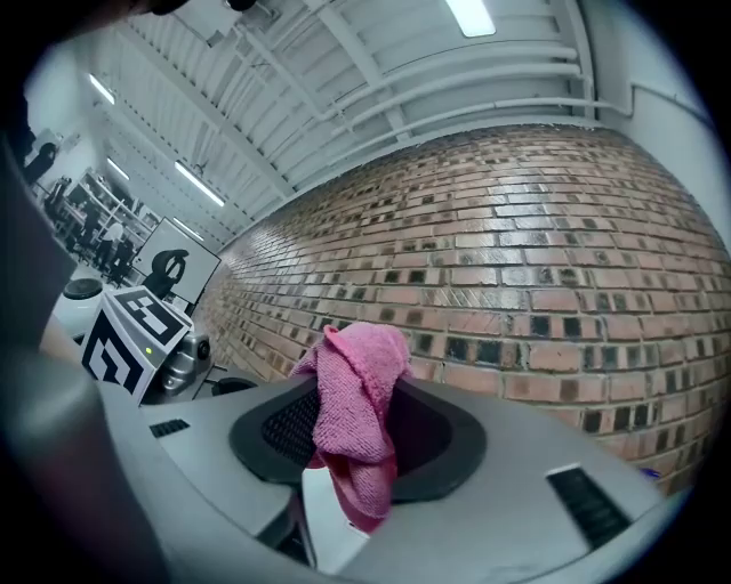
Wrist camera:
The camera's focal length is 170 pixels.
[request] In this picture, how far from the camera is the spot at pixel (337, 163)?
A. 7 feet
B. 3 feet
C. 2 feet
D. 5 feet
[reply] D. 5 feet
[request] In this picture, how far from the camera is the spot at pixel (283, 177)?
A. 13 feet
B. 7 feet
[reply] B. 7 feet
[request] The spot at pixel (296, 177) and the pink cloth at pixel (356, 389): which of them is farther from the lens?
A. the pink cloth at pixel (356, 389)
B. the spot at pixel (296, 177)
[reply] B. the spot at pixel (296, 177)
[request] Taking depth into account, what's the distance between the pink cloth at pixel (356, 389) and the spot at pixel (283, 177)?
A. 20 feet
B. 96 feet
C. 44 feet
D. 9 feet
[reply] D. 9 feet
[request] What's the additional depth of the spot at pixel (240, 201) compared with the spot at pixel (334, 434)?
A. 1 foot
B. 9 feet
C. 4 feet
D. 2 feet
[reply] B. 9 feet
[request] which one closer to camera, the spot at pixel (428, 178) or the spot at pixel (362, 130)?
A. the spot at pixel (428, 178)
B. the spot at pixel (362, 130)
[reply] A. the spot at pixel (428, 178)
